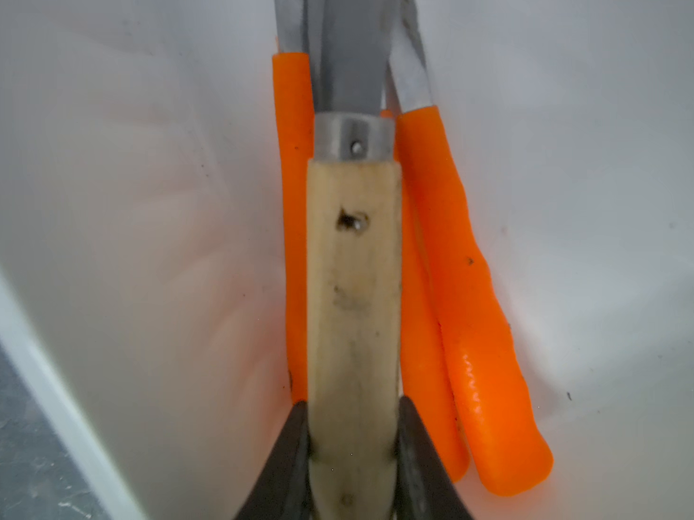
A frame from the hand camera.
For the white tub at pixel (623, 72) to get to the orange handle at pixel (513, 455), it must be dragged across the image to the left.
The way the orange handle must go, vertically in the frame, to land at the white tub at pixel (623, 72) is up.
